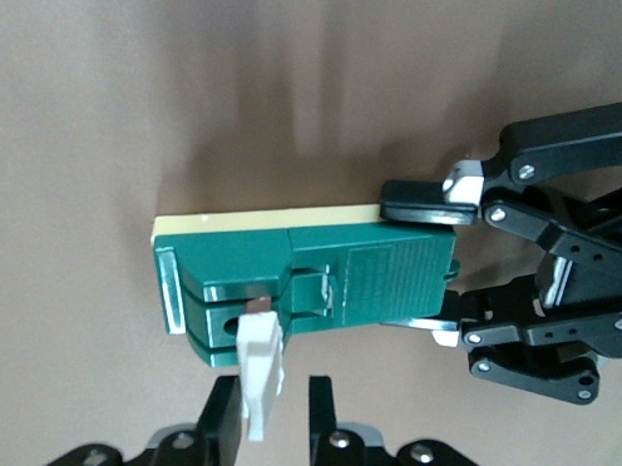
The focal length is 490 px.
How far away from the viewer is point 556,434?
0.33 metres

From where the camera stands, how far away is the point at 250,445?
0.931ft

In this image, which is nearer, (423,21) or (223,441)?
(223,441)

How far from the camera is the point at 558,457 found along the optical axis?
34.6cm

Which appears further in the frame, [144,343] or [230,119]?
[144,343]

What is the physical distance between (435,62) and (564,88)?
59 mm

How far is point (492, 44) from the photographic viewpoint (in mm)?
185

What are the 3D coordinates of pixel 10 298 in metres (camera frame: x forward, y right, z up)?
(0.208, -0.130, -0.029)

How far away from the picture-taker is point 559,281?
19.2 cm

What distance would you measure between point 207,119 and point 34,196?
0.243 ft

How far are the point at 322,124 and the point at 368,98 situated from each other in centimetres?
2.0

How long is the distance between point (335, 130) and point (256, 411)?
0.11 m

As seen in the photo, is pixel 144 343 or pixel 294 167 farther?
pixel 144 343

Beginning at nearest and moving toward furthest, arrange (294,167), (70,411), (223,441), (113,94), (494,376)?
(223,441) < (113,94) < (294,167) < (494,376) < (70,411)

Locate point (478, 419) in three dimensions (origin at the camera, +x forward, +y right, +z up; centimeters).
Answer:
(30.7, 10.6, -11.8)

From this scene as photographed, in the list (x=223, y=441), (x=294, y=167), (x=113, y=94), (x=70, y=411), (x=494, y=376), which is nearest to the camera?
(x=223, y=441)

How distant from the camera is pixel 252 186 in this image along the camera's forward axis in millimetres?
199

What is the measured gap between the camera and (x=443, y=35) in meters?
0.18

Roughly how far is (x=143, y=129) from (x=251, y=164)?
43mm

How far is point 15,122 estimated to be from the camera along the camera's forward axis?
171 mm

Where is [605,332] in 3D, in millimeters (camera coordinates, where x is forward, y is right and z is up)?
(197, 120, -41)

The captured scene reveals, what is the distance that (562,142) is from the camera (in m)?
0.16

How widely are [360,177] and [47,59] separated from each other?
0.12 metres
